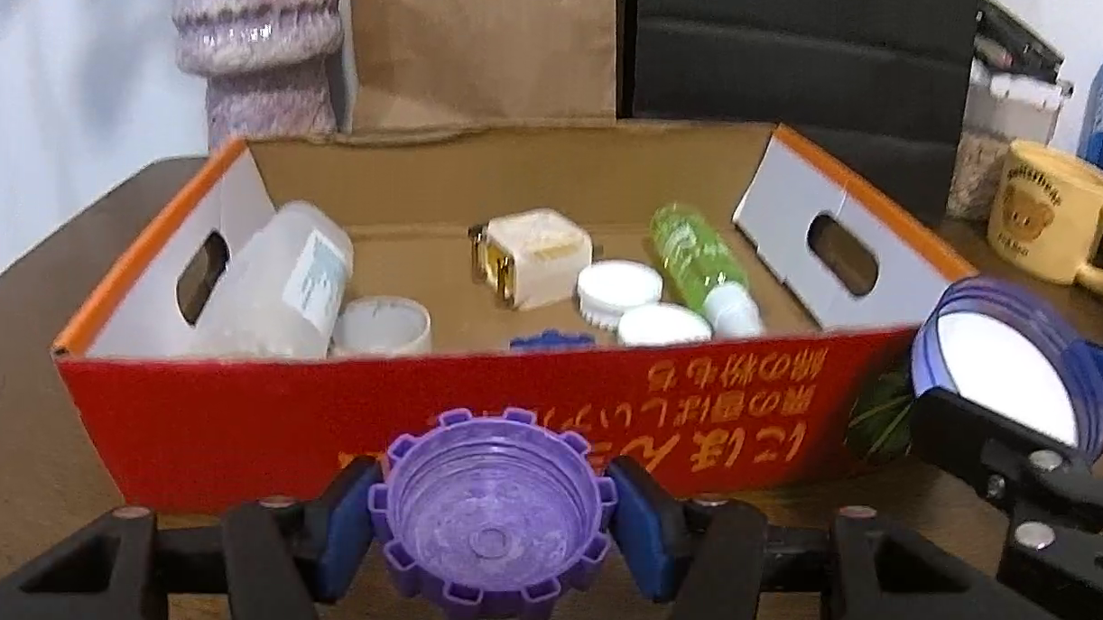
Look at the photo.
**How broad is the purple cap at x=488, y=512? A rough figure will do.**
roughly 2 inches

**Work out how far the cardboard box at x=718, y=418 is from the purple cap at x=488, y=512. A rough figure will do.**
Looks like 4 inches.

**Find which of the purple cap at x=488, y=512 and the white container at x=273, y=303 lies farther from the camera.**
I'd go with the white container.

